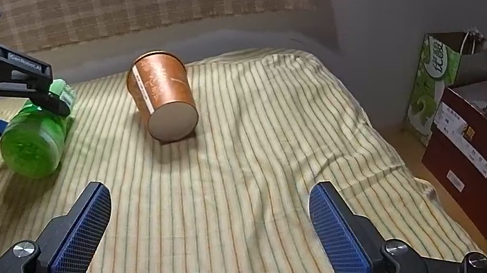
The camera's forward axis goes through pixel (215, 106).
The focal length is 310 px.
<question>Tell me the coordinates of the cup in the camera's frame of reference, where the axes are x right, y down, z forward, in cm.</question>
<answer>-4.4, -0.6, 28.9</answer>
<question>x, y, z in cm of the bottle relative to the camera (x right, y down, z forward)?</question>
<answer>-16.1, 3.4, 25.1</answer>
